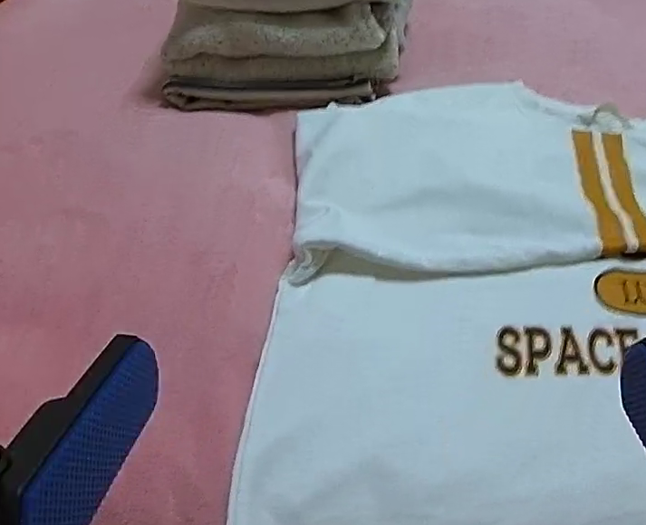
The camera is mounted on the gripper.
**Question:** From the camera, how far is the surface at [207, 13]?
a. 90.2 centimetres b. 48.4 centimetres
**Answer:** b.

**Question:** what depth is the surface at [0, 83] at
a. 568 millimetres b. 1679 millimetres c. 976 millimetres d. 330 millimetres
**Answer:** a.

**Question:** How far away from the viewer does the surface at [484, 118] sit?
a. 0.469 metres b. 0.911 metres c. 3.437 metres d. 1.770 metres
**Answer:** a.

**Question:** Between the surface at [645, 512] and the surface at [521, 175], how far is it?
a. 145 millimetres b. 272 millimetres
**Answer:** b.

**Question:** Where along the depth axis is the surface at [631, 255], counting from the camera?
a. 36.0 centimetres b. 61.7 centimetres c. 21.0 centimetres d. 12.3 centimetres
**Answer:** a.

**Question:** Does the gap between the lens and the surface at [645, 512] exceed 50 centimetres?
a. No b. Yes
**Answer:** a.

